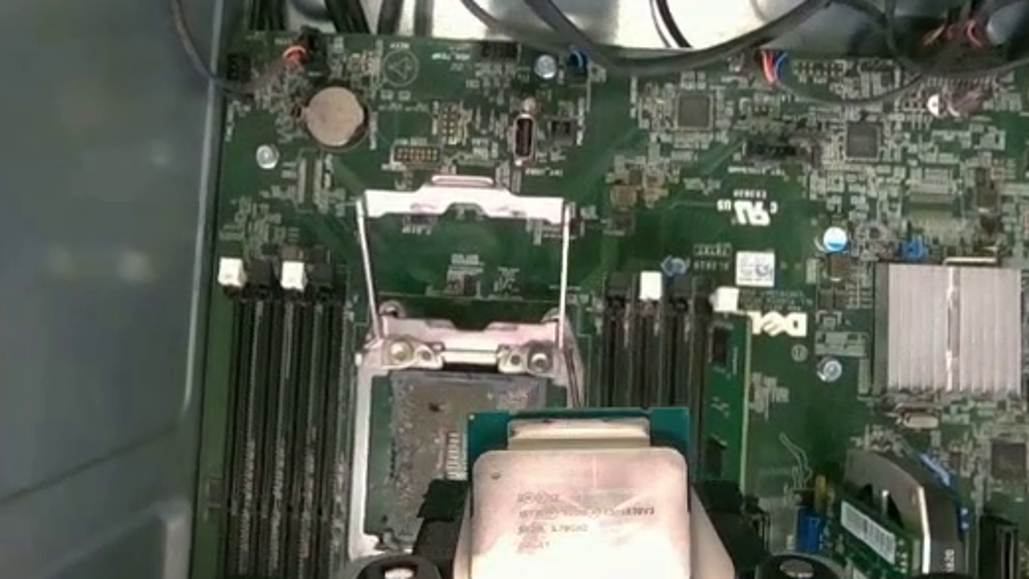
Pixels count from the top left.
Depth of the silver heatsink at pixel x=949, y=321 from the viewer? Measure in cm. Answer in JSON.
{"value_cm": 25}
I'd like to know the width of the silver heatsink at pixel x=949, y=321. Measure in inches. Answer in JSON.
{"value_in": 2}
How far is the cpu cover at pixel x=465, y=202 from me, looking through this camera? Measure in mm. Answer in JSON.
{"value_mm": 255}
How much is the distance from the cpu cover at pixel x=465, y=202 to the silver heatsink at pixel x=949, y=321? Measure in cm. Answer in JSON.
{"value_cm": 16}
